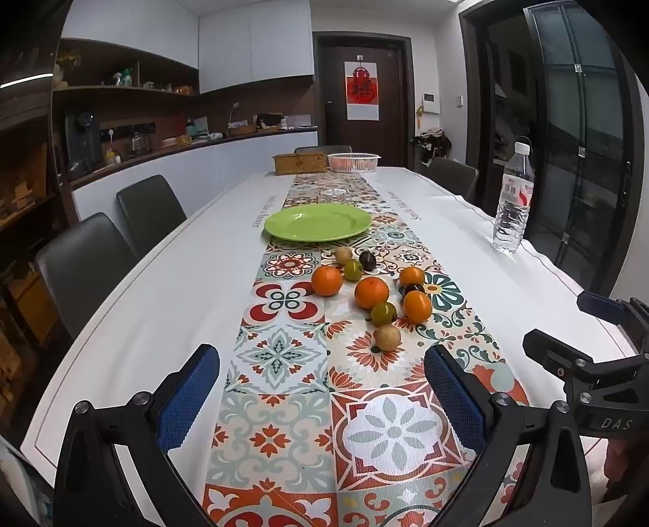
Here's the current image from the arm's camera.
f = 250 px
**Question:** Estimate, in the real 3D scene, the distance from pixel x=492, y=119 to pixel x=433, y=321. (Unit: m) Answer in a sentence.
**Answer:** The distance is about 2.16 metres.

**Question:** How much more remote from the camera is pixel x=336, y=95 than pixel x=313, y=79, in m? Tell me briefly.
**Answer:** Something like 0.34 metres.

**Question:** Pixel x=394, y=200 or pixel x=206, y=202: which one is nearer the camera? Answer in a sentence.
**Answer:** Pixel x=394, y=200 sits closer.

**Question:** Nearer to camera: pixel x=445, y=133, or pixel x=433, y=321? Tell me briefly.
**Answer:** Closer: pixel x=433, y=321

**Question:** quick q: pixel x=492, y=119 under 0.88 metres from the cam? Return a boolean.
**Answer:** false

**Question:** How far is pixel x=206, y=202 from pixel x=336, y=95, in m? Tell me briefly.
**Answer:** Around 1.65 metres, point to point.

